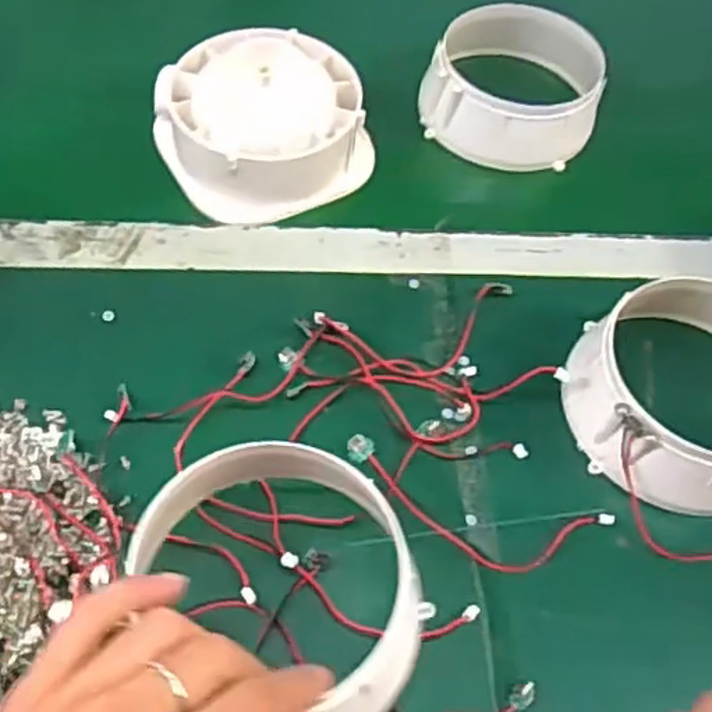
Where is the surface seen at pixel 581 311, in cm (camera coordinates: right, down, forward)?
(13.5, -2.7, 51.3)

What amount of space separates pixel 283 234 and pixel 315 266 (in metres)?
0.03

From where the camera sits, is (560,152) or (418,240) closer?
(418,240)

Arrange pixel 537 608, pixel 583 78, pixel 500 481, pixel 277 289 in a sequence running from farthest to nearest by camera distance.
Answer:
pixel 583 78 > pixel 277 289 > pixel 500 481 > pixel 537 608

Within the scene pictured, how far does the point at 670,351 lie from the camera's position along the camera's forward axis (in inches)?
20.44

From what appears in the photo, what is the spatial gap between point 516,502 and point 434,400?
0.230 feet

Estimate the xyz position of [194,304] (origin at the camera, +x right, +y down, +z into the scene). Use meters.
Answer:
(-0.099, -0.032, 0.495)

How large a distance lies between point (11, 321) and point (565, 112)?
15.35 inches

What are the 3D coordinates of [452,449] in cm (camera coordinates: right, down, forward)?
(5.2, 5.1, 45.9)

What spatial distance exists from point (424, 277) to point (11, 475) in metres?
0.27

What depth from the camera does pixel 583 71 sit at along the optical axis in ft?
1.92

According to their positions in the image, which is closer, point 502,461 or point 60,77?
point 502,461

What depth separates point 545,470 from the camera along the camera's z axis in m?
0.46

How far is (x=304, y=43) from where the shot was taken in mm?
577

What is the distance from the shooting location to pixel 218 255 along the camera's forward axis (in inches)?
20.18

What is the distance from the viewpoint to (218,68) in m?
0.55

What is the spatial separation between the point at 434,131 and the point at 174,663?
43.9 centimetres

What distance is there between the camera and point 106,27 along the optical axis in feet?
2.88

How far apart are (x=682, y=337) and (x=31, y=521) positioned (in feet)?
1.28

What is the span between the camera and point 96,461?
42.2cm

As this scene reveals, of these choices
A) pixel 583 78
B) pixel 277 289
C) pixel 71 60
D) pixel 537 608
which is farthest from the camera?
pixel 71 60

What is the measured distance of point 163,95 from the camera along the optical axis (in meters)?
0.54

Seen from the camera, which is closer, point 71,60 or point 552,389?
point 552,389
